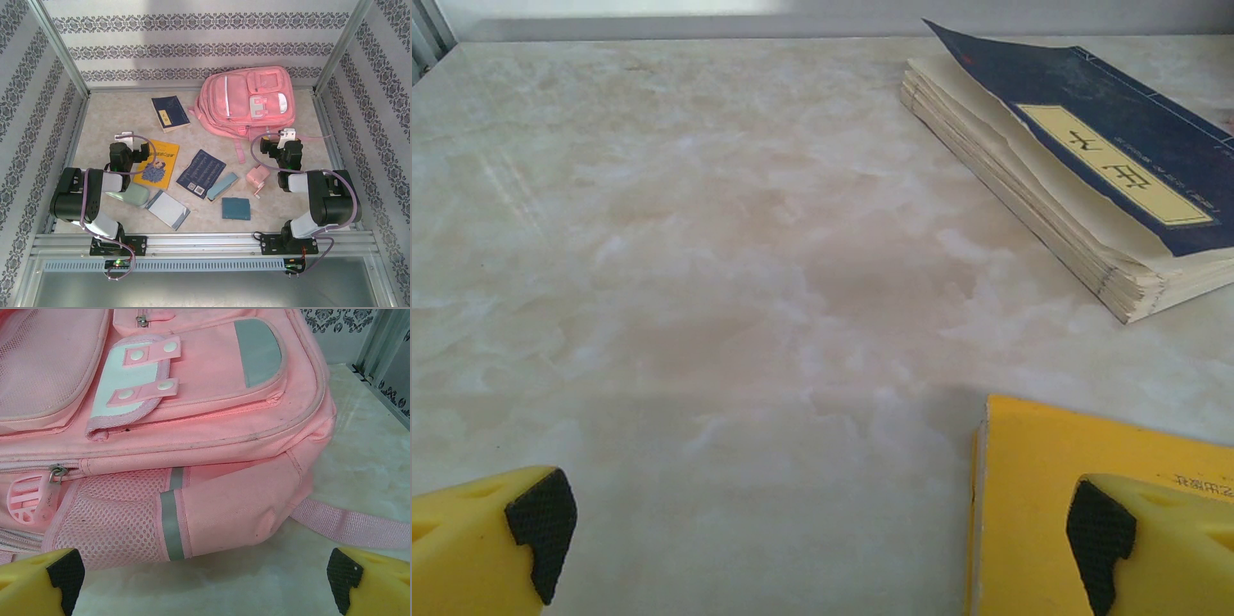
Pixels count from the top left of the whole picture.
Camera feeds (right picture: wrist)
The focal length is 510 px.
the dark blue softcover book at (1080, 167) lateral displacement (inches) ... right: 4.2
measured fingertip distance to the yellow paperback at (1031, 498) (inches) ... 2.8
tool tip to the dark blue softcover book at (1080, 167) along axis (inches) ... 5.5
